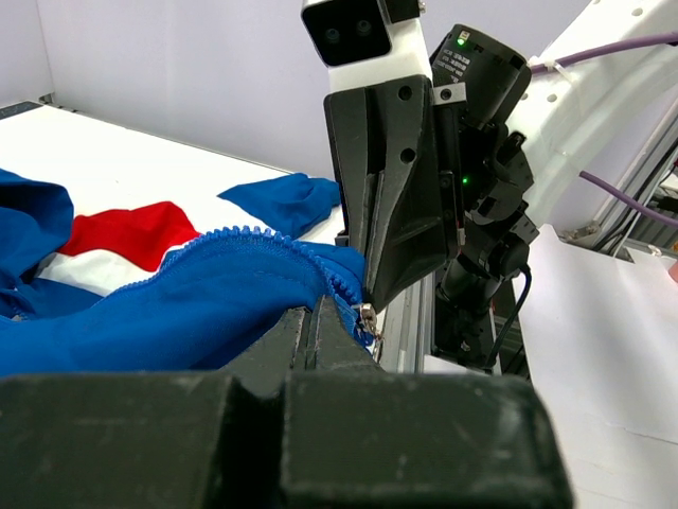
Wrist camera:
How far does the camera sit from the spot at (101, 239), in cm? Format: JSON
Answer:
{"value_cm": 42.1}
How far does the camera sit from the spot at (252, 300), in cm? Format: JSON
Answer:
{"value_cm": 13.0}
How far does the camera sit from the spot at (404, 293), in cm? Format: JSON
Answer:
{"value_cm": 52.2}
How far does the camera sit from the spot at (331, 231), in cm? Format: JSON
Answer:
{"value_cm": 59.4}
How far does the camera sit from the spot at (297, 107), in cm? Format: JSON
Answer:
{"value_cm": 71.2}
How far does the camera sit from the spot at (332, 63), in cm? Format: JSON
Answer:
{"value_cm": 23.7}
